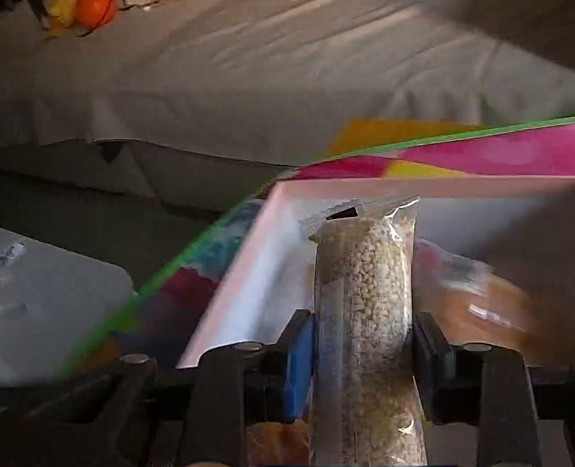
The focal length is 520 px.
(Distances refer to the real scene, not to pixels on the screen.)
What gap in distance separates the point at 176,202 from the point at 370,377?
1.210 metres

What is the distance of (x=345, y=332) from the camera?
128 mm

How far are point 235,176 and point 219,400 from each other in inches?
39.55

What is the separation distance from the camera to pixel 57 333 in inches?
22.68

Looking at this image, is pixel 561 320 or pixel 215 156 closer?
pixel 561 320

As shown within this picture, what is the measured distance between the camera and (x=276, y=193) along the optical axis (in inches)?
12.80

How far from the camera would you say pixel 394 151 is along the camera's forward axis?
1.426 ft

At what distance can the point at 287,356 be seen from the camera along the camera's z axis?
104mm

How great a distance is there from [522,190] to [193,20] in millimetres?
1144

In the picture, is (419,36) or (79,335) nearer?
(79,335)

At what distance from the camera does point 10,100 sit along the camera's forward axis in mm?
1449

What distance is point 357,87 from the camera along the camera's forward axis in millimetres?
765

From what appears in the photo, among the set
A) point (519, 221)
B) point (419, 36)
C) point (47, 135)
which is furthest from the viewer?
point (47, 135)

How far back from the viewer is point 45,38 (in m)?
1.764

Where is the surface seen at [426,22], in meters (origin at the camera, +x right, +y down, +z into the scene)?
(0.231, -0.361, 0.808)

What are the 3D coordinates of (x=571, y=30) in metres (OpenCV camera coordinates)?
(0.436, -0.316, 0.670)

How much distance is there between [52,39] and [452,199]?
1.855m

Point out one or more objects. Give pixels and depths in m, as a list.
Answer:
- white side table (27,288): 0.664 m
